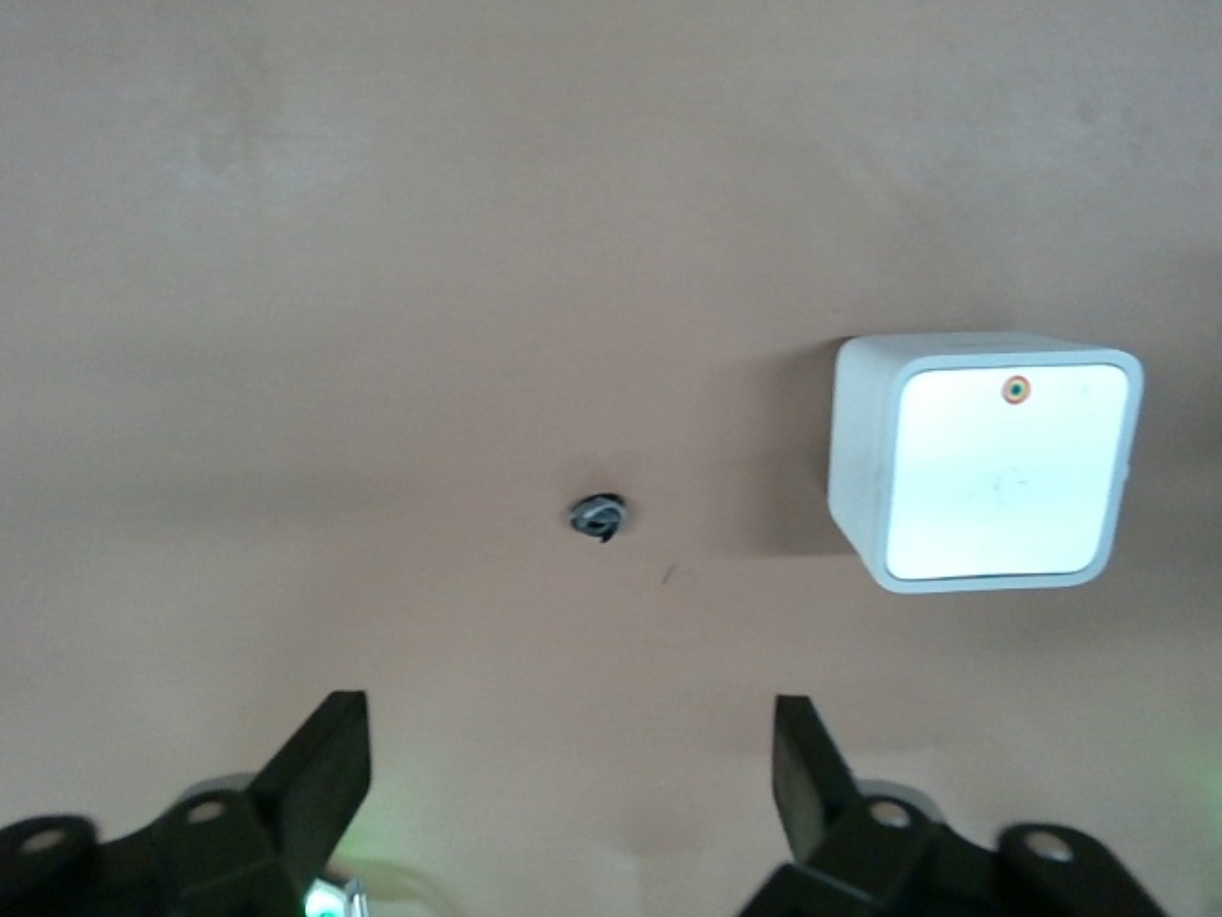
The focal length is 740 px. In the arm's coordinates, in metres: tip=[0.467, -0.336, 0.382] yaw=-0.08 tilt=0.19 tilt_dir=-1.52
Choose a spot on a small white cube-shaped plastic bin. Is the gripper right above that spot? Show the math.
Small white cube-shaped plastic bin: at (982, 447)
Spot straight below the gripper: (589, 406)
Gap right in the picture ≈ 0.227 m
Gap up in the picture ≈ -0.005 m
Picture right, in the arm's axes = (cos(yaw), sin(yaw)) = (cos(-0.08), sin(-0.08)) = (0.997, -0.080)
Picture up, in the arm's axes = (-sin(yaw), cos(yaw)) = (0.080, 0.997)
Move = gap right × picture right + gap up × picture up = 0.227 × (0.997, -0.080) + (-0.005) × (0.080, 0.997) = (0.226, -0.023) m
Target = tip + move = (0.467, -0.336) + (0.226, -0.023) = (0.693, -0.359) m
Length of the move = √(0.226² + (-0.023)²) = 0.227 m
Lined up (within 0.02 m)? 0.227 ≥ 0.02, so no
